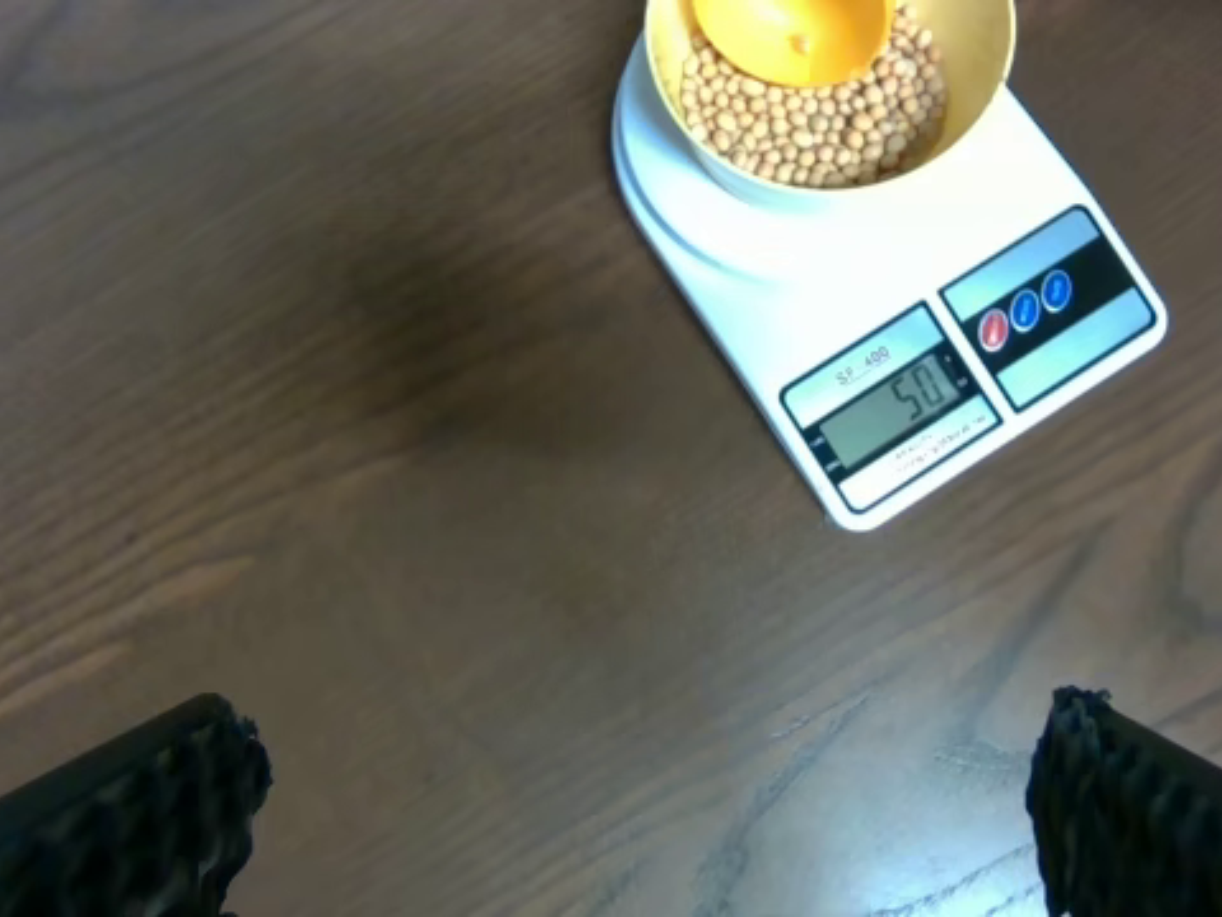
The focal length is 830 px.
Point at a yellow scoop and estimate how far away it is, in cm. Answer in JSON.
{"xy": [803, 42], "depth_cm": 28.3}
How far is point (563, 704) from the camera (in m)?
0.314
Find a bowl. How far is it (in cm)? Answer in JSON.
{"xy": [989, 54], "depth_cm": 27.5}
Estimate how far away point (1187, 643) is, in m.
0.308
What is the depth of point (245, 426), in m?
0.340
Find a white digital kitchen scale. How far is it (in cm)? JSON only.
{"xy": [920, 319], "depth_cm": 31.2}
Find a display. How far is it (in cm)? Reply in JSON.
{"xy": [915, 393], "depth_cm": 31.1}
